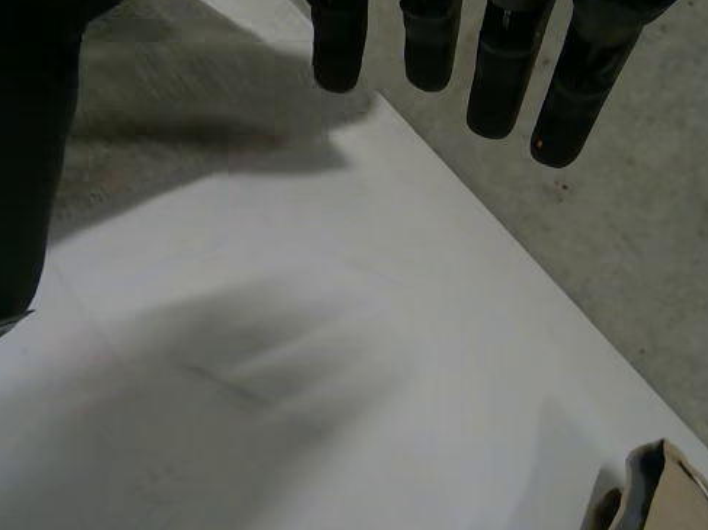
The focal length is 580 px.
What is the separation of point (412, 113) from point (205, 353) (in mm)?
547

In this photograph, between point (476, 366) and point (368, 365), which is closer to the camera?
point (368, 365)

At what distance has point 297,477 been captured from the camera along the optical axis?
224 mm

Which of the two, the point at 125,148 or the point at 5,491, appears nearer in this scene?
the point at 5,491

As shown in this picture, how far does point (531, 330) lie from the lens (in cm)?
49.9

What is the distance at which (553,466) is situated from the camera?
1.178ft

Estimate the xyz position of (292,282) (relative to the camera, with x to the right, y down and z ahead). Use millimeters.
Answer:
(-34, 10, 316)

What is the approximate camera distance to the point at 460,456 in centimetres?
30.4

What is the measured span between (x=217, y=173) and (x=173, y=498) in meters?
0.208

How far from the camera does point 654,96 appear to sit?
0.591 m

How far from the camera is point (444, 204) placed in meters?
0.584

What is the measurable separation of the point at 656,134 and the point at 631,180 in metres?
0.049

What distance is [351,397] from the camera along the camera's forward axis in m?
0.280

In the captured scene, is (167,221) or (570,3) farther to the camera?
(570,3)

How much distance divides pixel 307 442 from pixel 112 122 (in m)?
0.200

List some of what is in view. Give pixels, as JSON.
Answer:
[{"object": "towel", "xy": [169, 80]}]

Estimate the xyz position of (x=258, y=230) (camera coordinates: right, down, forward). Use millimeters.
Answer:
(-56, -20, 329)

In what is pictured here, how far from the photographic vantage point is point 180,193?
1.001ft
